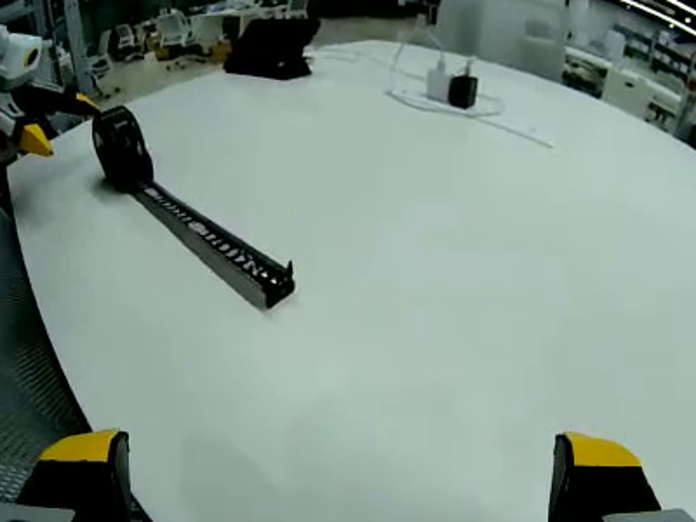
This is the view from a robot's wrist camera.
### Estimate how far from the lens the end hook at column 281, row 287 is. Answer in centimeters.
22.7 cm.

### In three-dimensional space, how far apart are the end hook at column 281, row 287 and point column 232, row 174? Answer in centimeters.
17.3 cm.

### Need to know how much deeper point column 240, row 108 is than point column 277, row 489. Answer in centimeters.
35.1 cm.

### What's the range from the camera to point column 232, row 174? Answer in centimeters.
34.6 cm.

